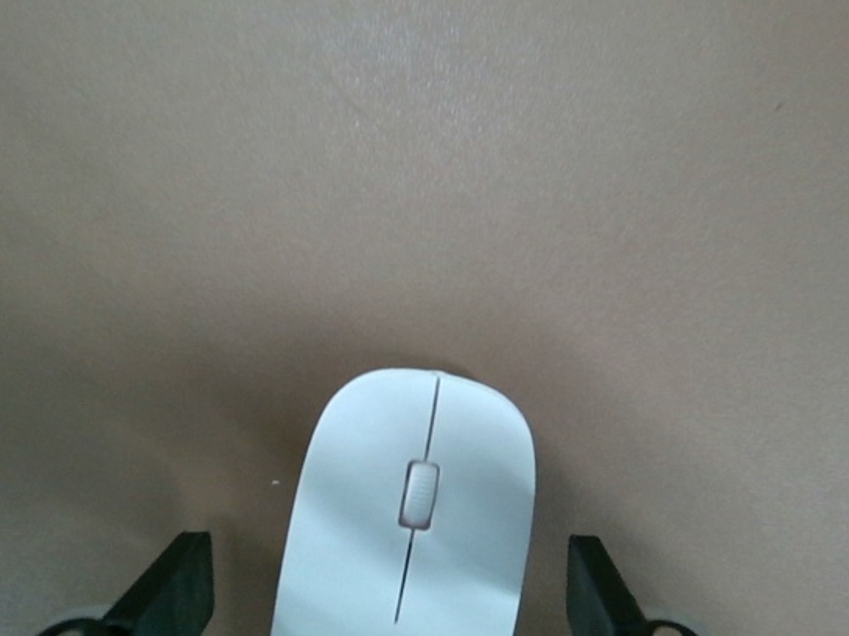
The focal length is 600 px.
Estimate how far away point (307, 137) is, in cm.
15.3
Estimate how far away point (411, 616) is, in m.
0.145
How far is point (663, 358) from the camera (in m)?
0.161
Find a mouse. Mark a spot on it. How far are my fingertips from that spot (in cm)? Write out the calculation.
Where the fingertips would meet: pixel (391, 548), depth: about 16.4 cm
Mouse: pixel (401, 571), depth: about 14.4 cm
Ahead = object depth - fingertip depth = 14.4 - 16.4 = -2.0 cm
Right of the fingertips: about 0.4 cm
Down from the fingertips: about -0.2 cm
Straight-line distance = sqrt(ahead^2 + right^2 + down^2) = sqrt((-2.0)^2 + 0.4^2 + (-0.2)^2) = 2.0 cm
